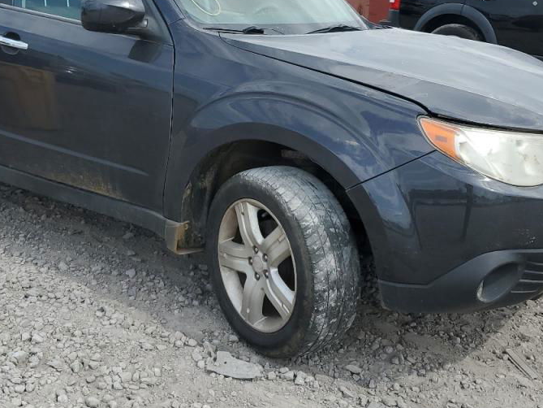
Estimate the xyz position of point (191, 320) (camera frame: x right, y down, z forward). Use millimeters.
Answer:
(-351, 501, 3535)

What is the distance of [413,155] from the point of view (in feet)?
9.32

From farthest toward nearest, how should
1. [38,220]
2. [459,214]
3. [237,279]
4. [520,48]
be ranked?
1. [520,48]
2. [38,220]
3. [237,279]
4. [459,214]

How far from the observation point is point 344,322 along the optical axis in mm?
3128

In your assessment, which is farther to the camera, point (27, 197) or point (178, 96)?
point (27, 197)

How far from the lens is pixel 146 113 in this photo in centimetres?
340

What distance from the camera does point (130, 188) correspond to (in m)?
3.54

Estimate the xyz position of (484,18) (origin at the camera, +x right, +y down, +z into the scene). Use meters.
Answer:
(2.52, -2.21, 9.68)

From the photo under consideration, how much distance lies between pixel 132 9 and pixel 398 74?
43.6 inches

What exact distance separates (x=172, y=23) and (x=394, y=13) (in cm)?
733

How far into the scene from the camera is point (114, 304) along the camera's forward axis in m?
3.63

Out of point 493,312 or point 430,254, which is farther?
point 493,312

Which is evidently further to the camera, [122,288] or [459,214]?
[122,288]

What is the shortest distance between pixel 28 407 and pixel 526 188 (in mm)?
1884

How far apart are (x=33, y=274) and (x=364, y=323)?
1.57 meters

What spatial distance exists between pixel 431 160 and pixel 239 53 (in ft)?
2.99

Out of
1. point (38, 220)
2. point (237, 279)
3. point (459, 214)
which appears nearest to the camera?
point (459, 214)

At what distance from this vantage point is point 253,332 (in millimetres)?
3242

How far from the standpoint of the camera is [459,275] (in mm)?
2889

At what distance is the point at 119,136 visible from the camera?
3.50 metres

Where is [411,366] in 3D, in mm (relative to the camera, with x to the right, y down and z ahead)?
(552, 642, 3348)

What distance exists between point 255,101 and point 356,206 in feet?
1.86

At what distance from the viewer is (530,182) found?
2.89m
